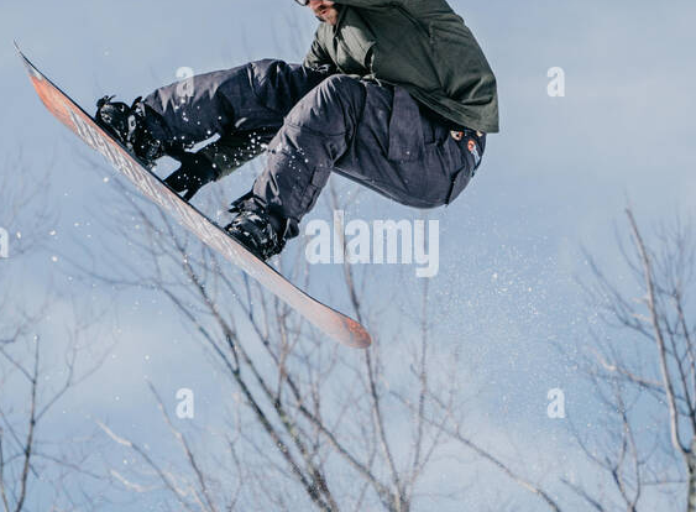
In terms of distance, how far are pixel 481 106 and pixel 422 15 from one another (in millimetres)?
588

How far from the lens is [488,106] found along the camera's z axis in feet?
19.9

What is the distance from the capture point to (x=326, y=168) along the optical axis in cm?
571

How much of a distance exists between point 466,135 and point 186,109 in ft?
4.31

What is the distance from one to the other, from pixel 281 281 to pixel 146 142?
0.91 meters

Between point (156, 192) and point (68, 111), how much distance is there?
1.94 ft

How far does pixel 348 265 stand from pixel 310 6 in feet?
33.2

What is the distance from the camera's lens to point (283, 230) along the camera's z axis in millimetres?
5709

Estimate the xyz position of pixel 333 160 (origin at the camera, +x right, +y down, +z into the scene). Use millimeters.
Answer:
(-65, -424, 5755)

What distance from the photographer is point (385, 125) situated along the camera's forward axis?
576 centimetres

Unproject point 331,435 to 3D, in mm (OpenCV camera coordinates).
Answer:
(-191, 2134, 15363)

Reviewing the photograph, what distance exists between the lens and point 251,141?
6.28m

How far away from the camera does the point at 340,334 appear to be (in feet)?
21.7

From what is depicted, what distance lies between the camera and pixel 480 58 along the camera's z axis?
592 cm

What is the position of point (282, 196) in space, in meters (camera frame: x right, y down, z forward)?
(-0.28, -0.26, 5.66)

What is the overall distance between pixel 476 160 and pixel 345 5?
1.01 m

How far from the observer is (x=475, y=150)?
241 inches

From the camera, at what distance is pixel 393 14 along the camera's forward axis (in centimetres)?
573
